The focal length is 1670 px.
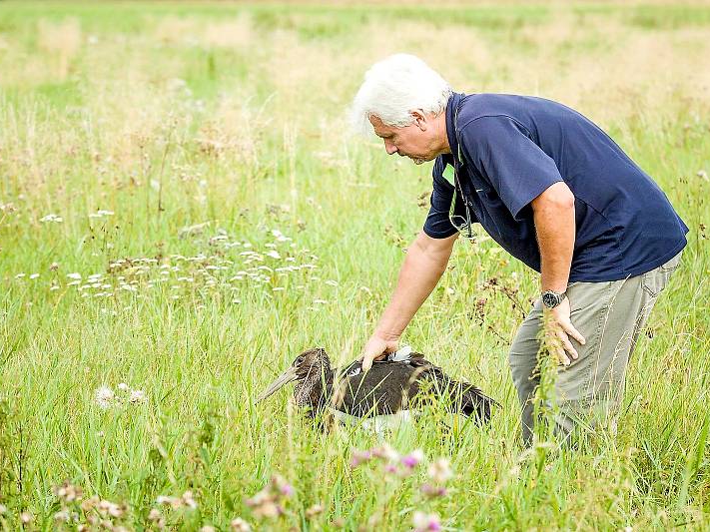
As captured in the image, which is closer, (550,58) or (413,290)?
(413,290)

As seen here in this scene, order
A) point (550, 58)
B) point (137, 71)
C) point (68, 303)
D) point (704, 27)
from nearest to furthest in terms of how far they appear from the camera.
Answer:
1. point (68, 303)
2. point (137, 71)
3. point (550, 58)
4. point (704, 27)

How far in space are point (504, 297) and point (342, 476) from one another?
154 inches

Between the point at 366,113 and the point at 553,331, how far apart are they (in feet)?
4.24

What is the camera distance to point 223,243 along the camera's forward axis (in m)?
10.8

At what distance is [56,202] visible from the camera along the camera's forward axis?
1211 cm

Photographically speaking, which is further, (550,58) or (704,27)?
(704,27)

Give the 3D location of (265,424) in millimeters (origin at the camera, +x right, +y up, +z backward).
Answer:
(-363, -641, -6738)

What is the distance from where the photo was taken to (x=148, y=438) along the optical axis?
637cm

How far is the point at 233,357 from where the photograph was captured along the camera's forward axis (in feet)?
26.5

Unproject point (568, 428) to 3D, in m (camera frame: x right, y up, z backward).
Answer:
(0.87, -0.66, -6.77)

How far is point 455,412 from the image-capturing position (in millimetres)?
6618

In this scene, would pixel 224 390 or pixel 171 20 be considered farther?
pixel 171 20

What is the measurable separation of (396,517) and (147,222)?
23.9ft

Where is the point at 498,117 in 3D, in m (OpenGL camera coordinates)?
(0.52, 0.53, -5.98)

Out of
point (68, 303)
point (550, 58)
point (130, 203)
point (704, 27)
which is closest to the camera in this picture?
point (68, 303)

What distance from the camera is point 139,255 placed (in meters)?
11.2

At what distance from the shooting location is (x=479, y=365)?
8182 millimetres

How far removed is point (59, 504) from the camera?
17.5ft

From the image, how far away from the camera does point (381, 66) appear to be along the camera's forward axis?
6.25 meters

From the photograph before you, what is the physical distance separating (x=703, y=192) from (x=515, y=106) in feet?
21.9

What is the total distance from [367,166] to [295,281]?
5.00m

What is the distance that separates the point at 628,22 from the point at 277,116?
133 feet
